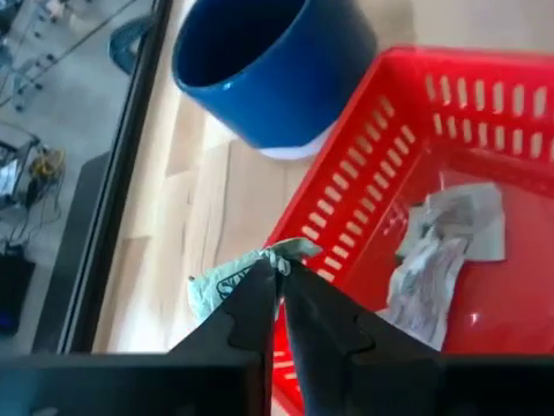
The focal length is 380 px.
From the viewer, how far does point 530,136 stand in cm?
15.8

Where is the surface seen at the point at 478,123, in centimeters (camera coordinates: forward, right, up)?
(17.0, 8.7, 3.7)

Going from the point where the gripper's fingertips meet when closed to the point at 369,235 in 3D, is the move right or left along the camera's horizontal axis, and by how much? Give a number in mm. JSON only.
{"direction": "right", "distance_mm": 47}

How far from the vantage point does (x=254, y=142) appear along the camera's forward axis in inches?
9.04

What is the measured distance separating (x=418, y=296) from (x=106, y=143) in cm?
229.3

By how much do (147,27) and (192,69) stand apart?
251mm

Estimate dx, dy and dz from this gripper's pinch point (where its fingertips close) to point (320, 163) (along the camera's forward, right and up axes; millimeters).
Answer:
(57, 18, 40)

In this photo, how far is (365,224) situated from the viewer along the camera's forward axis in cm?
19.6

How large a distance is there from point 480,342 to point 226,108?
15.8 cm

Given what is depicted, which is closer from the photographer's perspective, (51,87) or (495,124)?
(495,124)

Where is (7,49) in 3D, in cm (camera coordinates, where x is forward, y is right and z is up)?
(335.1, -257.9, 152.2)

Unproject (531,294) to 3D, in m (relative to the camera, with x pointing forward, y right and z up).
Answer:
(0.155, 0.100, -0.034)

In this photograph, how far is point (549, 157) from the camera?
0.161 meters

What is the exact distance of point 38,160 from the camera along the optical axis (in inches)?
97.93

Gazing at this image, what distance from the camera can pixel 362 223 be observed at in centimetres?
19.5

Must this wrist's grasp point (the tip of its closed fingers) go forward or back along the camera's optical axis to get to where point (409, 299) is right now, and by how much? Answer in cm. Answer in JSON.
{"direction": "forward", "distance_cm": 4.3}

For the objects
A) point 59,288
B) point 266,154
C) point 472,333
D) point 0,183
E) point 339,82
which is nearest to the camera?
point 472,333

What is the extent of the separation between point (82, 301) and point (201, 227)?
12.7cm

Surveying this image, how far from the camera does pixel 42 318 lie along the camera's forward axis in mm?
1860

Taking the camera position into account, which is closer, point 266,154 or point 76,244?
point 266,154

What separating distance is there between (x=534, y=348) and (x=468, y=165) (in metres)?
0.083

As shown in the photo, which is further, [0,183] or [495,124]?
[0,183]

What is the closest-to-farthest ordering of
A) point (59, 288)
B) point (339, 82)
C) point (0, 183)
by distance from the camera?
point (339, 82) < point (59, 288) < point (0, 183)

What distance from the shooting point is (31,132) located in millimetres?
2939

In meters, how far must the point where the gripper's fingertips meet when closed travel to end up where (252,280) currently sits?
0.022

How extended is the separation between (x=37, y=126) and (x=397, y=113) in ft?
11.377

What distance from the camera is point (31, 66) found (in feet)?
10.908
